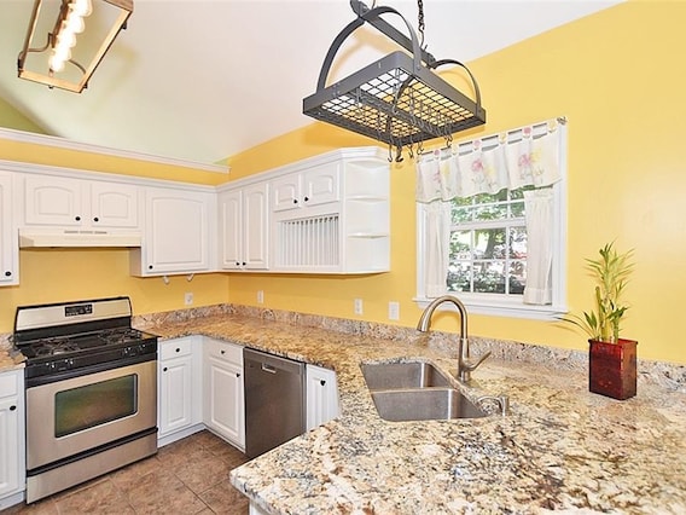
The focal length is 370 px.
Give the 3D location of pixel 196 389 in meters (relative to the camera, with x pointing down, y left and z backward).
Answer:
(1.12, 1.24, -3.07)

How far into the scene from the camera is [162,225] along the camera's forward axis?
3173mm

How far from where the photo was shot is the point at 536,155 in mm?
1941

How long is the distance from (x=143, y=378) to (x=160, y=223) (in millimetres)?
1293

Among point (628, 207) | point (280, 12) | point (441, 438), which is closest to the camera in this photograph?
point (441, 438)

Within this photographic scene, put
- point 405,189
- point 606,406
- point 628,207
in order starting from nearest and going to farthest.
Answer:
point 606,406 → point 628,207 → point 405,189

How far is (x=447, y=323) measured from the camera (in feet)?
7.72

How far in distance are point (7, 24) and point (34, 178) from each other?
1.25 metres

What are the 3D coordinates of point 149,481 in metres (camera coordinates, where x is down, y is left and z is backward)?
(1.54, 1.33, -2.48)

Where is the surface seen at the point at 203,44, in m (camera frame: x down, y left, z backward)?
(-1.49, 0.98, -2.54)

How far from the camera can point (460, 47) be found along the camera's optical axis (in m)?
2.16

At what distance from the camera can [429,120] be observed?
1.47 m

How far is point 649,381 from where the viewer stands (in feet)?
5.55

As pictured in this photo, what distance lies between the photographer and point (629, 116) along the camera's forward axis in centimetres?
174

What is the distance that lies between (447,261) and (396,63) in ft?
4.95

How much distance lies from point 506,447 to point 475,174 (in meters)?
1.52

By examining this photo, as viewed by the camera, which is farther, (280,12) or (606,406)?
(280,12)

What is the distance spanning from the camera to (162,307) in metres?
3.44

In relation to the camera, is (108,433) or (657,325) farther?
(108,433)

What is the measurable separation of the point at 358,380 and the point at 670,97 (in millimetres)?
1851

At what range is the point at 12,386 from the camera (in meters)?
2.17

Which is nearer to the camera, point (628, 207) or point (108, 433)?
point (628, 207)

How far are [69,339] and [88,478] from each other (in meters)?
1.01
